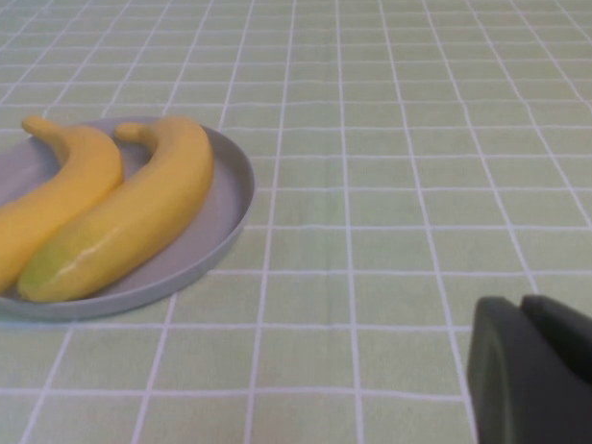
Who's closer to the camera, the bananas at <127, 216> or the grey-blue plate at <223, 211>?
It looks like the bananas is nearer.

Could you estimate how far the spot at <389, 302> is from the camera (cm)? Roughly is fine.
Depth: 31cm.

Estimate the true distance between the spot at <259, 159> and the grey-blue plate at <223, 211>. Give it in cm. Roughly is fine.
Around 7cm.

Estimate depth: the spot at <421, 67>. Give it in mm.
Depth: 527mm.

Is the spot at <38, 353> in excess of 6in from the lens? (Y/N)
Y

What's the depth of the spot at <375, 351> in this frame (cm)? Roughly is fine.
Roughly 29cm from the viewpoint.

